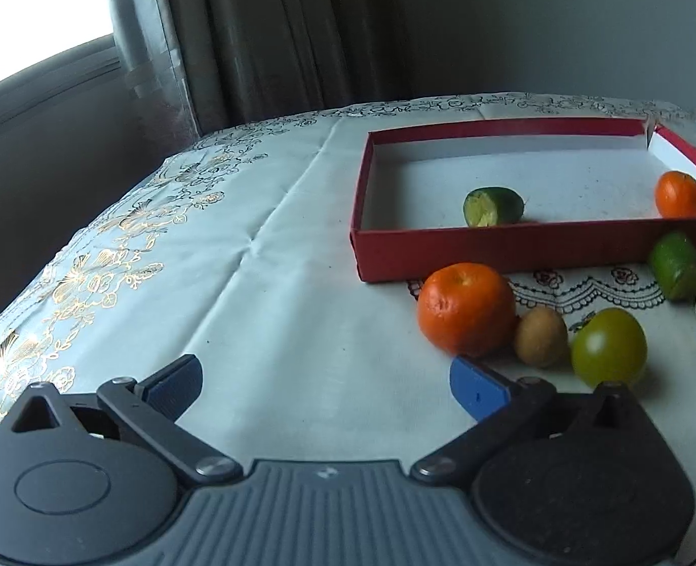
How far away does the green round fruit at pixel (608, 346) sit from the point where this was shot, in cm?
12.0 cm.
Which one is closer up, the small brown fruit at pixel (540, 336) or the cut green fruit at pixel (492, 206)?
The small brown fruit.
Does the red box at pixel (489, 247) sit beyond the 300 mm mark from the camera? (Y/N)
N.
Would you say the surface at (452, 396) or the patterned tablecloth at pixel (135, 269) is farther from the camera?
The patterned tablecloth at pixel (135, 269).
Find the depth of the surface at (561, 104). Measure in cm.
46.4 cm.
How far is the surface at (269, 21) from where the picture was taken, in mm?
678 mm.
